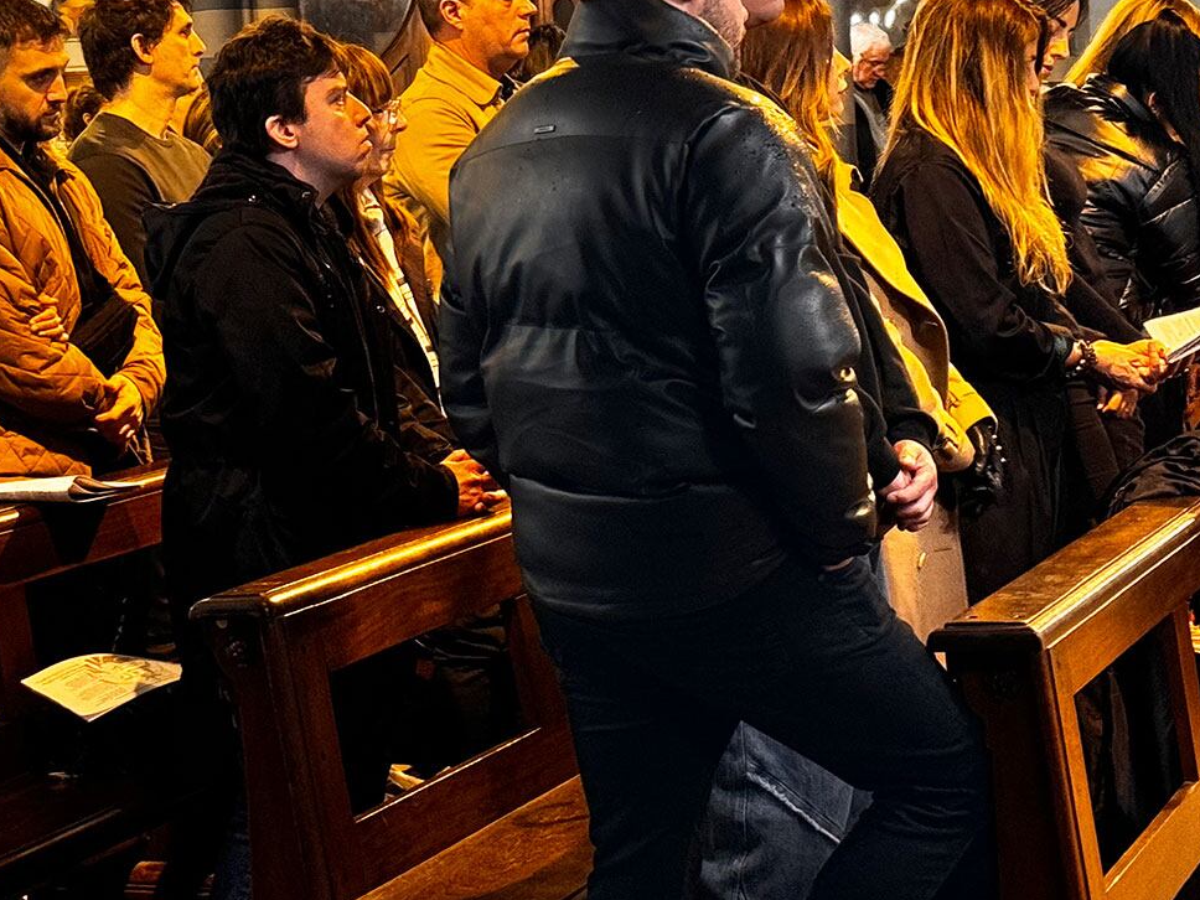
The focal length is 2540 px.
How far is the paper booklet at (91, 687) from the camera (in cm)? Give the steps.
Opposite edges: (21, 683), (180, 667)
Actual size ≈ 26.6 cm
Size in the image = √((180 − 21)² + (683 − 667)²) = 160 px
Distance from the camera = focal length × actual size / size in the image = 2540 × 26.6 / 160 = 422.3 cm
